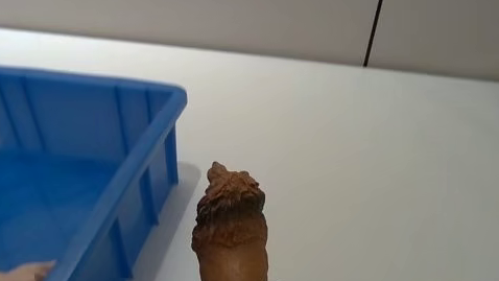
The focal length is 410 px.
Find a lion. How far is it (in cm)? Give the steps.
Position in the image: (228, 227)
Endpoints: (199, 274), (267, 272)
Span in pixels = √((267 − 199)² + (274 − 272)²) = 68 px
True span ≈ 2.7 cm
Distance from the camera = focal length × true span ÷ span in pixels = 410 × 2.7 ÷ 68 = 16.3 cm
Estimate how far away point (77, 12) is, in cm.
54.2
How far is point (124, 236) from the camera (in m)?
0.23
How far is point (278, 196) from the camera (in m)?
0.31
